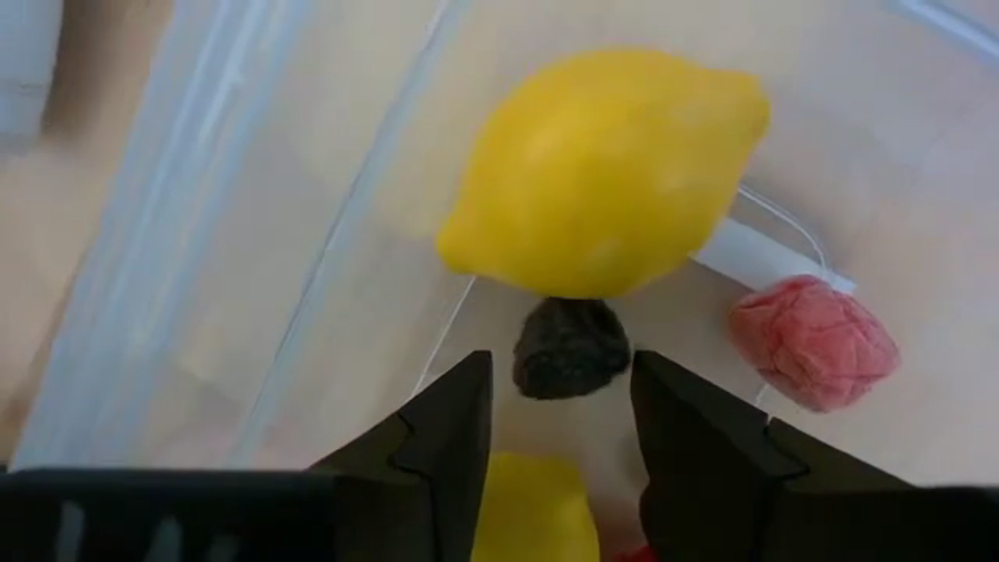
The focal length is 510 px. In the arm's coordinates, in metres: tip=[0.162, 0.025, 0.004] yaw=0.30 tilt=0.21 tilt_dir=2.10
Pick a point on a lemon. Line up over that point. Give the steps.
Lemon: pixel (606, 169)
Where the gripper would land: (550, 374)
Gap right in the picture ≈ 0.008 m
Gap up in the picture ≈ 0.042 m
Picture right, in the arm's axes = (cos(yaw), sin(yaw)) = (cos(0.30), sin(0.30)) = (0.955, 0.296)
Picture up, in the arm's axes = (-sin(yaw), cos(yaw)) = (-0.296, 0.955)
Move = gap right * picture right + gap up * picture up = 0.008 * (0.955, 0.296) + 0.042 * (-0.296, 0.955) = (-0.005, 0.042) m
Goal = tip + move = (0.162, 0.025) + (-0.005, 0.042) = (0.157, 0.067) m
Length of the move = sqrt((-0.005)^2 + 0.042^2) = 0.042 m
Lined up already (within 0.02 m)? 0.042 >= 0.02, so no
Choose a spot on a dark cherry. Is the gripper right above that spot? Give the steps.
Dark cherry: pixel (570, 347)
Where the gripper would land: (550, 374)
Gap right in the picture ≈ 0.004 m
Gap up in the picture ≈ 0.009 m
Picture right, in the arm's axes = (cos(yaw), sin(yaw)) = (cos(0.30), sin(0.30)) = (0.955, 0.296)
Picture up, in the arm's axes = (-sin(yaw), cos(yaw)) = (-0.296, 0.955)
Move = gap right * picture right + gap up * picture up = 0.004 * (0.955, 0.296) + 0.009 * (-0.296, 0.955) = (0.001, 0.010) m
Goal = tip + move = (0.162, 0.025) + (0.001, 0.010) = (0.163, 0.035) m
Length of the move = sqrt(0.001^2 + 0.010^2) = 0.010 m
Lined up (within 0.02 m)? 0.010 < 0.02, so yes
